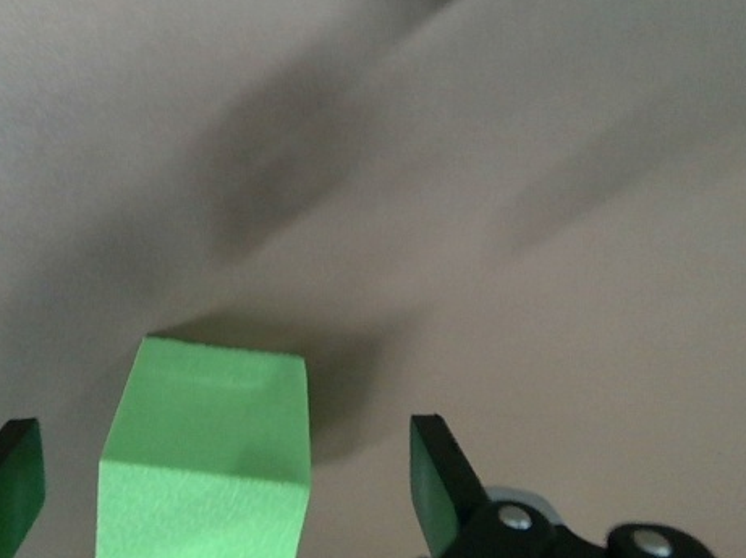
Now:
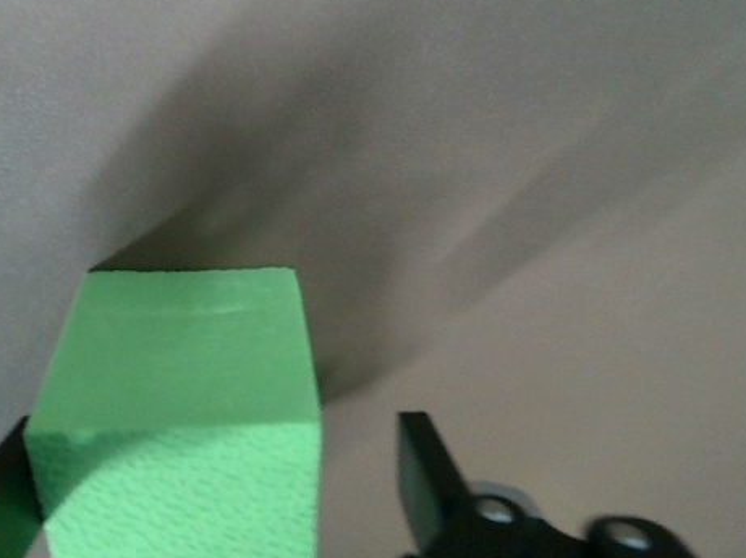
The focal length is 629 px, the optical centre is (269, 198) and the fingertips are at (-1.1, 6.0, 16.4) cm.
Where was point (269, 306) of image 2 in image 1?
[282, 388]
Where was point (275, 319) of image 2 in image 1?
[286, 400]
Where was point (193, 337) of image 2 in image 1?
[223, 404]
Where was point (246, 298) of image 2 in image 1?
[266, 378]
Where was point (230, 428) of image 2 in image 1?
[245, 480]
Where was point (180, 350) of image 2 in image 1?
[212, 413]
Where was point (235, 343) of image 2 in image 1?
[253, 414]
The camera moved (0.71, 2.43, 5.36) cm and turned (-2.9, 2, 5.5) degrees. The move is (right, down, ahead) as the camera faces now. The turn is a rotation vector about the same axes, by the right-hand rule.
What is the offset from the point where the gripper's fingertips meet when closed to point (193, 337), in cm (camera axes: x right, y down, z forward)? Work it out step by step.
Same point in image 1: (223, 404)
Lens distortion: small
Corrected for the turn = (223, 404) rotated by (2.9, -2, -5.5) degrees = (220, 374)
Parallax in y = 374 - 337 = 37 px
Pixels from centre = 374 - 198 = 176 px
Depth = (focal length * move down - pixels from centre * move ahead) / parallax = (629 * 2.43 - 176 * 5.36) / 37 = (1528.47 - 943.36) / 37 = 585.11 / 37 = 15.8 cm
Right of the camera = (x - centre x) * depth / focal length = (193 - 269) * 15.8 / 629 = -1.9 cm
Down from the camera = (y - centre y) * depth / focal length = (337 - 198) * 15.8 / 629 = 3.5 cm
From the fingertips = (right, down, depth) - fingertips = (-1.9, 3.5, 15.8) - (-1.1, 6.0, 16.4) = (-0.8, -2.5, -0.6) cm
Would the fingertips close on that exact spot? no
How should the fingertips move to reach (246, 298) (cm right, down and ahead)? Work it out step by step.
Same point in image 1: (266, 378)
Lens distortion: small
Corrected for the turn = (266, 378) rotated by (2.9, -2, -5.5) degrees = (260, 345)
Parallax in y = 345 - 298 = 47 px
Pixels from centre = 345 - 198 = 147 px
Depth = (focal length * move down - pixels from centre * move ahead) / parallax = (629 * 2.43 - 147 * 5.36) / 47 = (1528.47 - 787.92) / 47 = 740.55 / 47 = 15.8 cm
Right of the camera = (x - centre x) * depth / focal length = (246 - 269) * 15.8 / 629 = -0.6 cm
Down from the camera = (y - centre y) * depth / focal length = (298 - 198) * 15.8 / 629 = 2.5 cm
From the fingertips = (right, down, depth) - fingertips = (-0.6, 2.5, 15.8) - (-1.1, 6.0, 16.4) = (0.5, -3.5, -0.6) cm
Would the fingertips close on that exact spot? no
